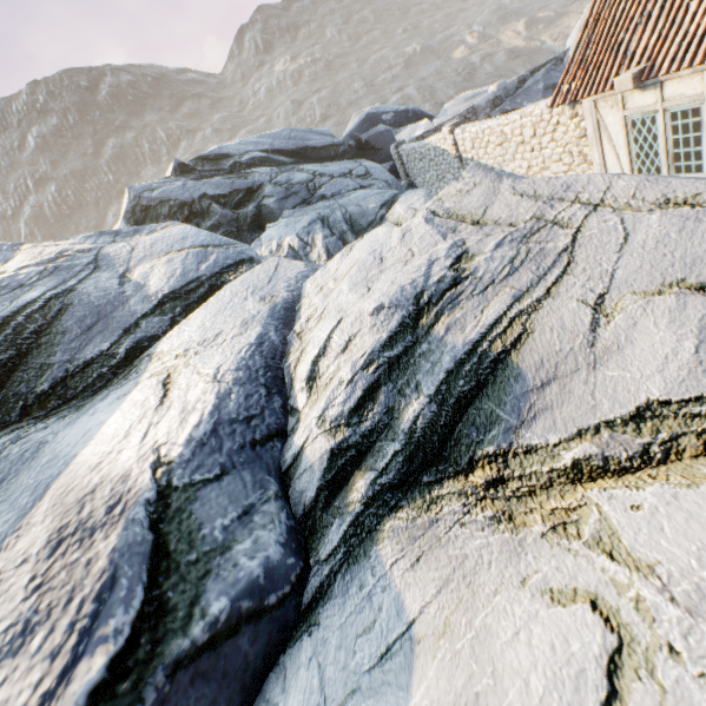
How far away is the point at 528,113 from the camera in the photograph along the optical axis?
1015 cm

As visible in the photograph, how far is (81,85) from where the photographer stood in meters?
77.2

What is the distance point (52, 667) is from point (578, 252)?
4.92 meters

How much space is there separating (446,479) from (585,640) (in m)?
1.27

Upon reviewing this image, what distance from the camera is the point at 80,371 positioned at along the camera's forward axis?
6.68 meters

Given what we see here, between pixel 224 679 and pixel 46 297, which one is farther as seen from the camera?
pixel 46 297

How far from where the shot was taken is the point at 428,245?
431 cm

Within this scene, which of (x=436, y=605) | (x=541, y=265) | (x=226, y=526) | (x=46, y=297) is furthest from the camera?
(x=46, y=297)

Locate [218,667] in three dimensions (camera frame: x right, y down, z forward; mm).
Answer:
(-912, 2135, 2578)

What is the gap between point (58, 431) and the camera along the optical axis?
5.28 meters

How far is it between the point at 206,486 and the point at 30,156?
99405 millimetres

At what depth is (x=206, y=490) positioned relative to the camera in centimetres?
338

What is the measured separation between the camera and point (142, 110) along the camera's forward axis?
77.5 meters

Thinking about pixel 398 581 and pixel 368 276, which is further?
pixel 368 276

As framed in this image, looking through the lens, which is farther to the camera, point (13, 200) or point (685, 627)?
point (13, 200)

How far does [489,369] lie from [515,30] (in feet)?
261

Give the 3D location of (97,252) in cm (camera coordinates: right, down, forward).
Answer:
(-706, -277, 1033)

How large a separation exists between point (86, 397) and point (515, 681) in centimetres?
695

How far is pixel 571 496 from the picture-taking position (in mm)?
2455

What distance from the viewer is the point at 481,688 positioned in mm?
1944

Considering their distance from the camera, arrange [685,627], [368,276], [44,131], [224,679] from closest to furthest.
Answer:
[685,627], [224,679], [368,276], [44,131]

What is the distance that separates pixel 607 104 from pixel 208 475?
9976 millimetres

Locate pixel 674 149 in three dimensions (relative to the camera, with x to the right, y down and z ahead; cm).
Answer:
(598, -379, 701)
